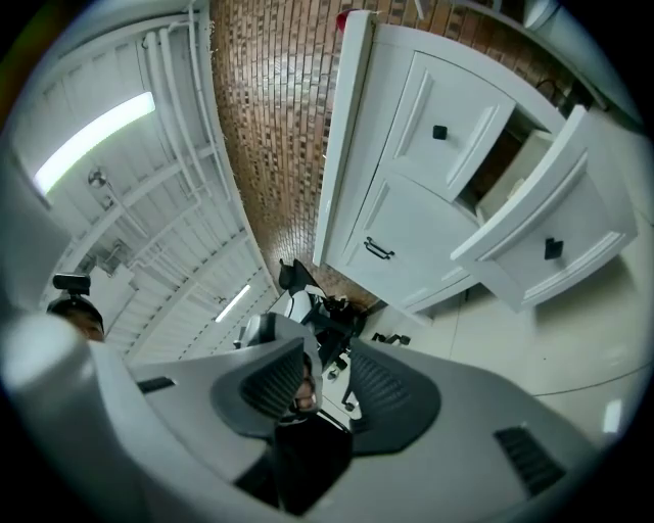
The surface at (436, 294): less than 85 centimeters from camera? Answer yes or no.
yes
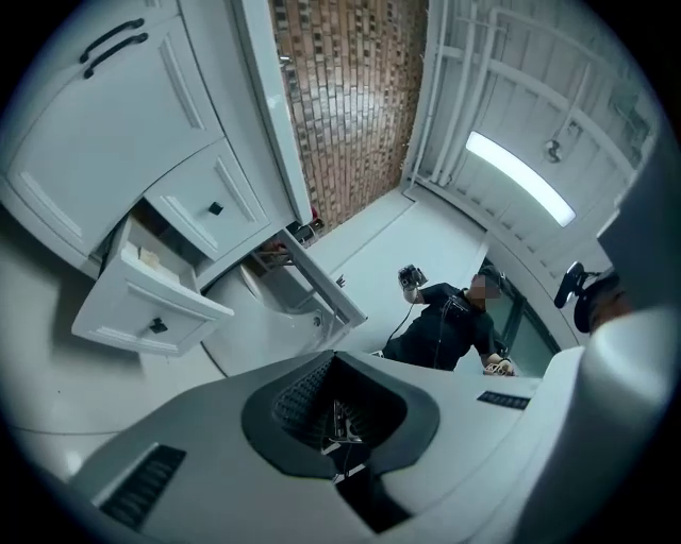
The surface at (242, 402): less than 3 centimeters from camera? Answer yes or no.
no
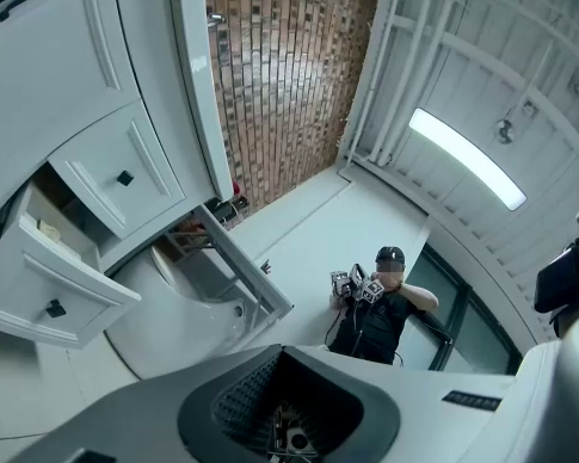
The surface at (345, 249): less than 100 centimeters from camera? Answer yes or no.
no
